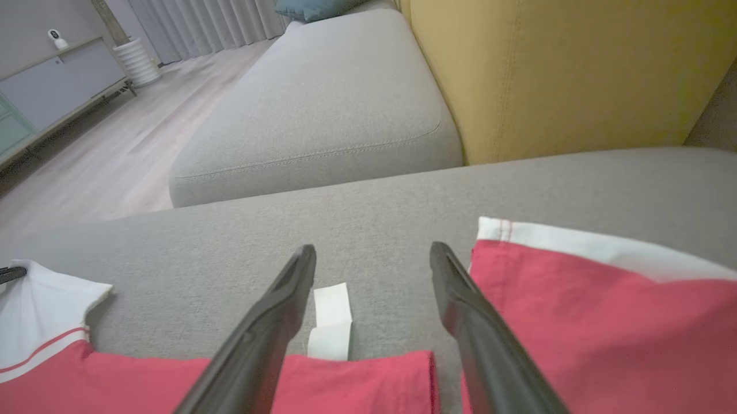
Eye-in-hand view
### How much more distant than the surface at (611, 290) is the white label seen at (330, 322) (centimetres)? Just the number.
6.1

### Check if the red hem seen at (345, 379) is closer to camera than the yellow backrest seen at (576, 69).
yes

### Estimate the distance from the camera to the surface at (520, 191). I need it in centimetres. Just the number.
27.2

### Compared to the surface at (562, 120), how much farther from the lens is the surface at (187, 43) (centimetres)? Just the number.
273.9

### camera to the surface at (206, 61) longer than camera to the surface at (392, 81)?
yes

### How far from the surface at (611, 290) is the yellow backrest seen at (576, 69) (centimetres)? Just the number.
30.1

### How far off is the red hem seen at (345, 379) from the white label seen at (330, 322) (centimetres)? Just the number.
4.1

### What distance is the surface at (536, 253) from the camera at (centimetres)? Just the number.
14.9

